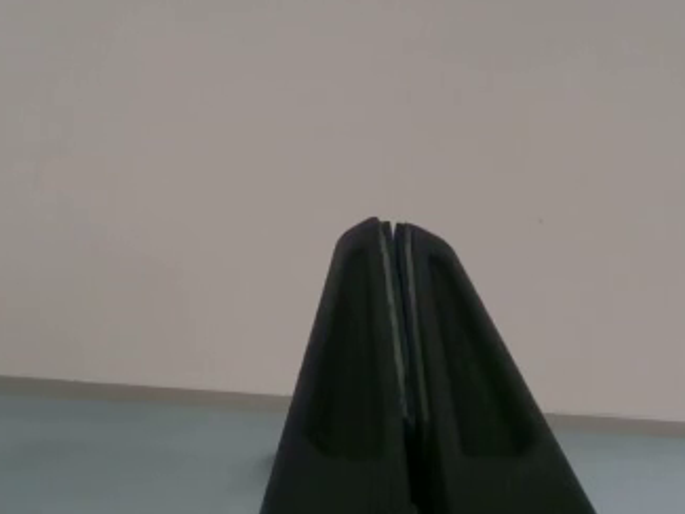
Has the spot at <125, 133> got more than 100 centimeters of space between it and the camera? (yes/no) no
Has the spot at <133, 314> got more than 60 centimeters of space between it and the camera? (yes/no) no
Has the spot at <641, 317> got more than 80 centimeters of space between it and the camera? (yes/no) no
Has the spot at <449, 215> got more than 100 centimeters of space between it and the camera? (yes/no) no
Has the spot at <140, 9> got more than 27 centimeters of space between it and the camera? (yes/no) yes
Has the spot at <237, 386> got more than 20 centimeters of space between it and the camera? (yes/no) yes
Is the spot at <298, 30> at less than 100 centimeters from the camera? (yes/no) yes
